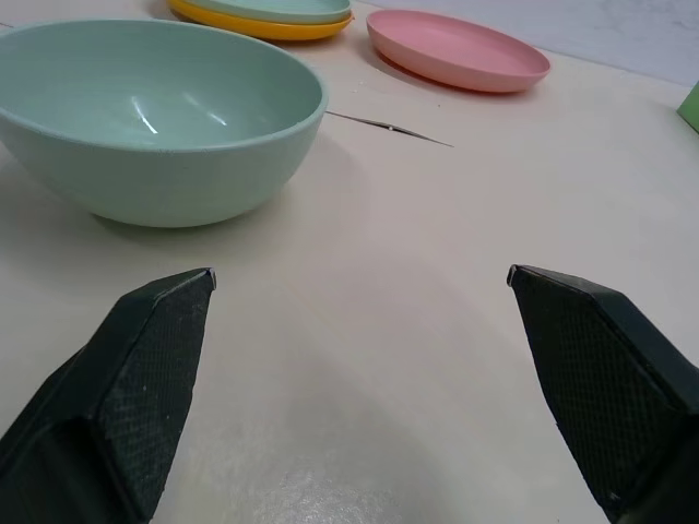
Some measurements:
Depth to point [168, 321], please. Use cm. roughly 7.6 cm
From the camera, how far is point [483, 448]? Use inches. roughly 5.5 in
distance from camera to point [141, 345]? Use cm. roughly 6.6 cm
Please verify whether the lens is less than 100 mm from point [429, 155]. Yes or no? no
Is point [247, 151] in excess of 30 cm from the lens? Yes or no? no
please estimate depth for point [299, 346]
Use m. roughly 0.157 m
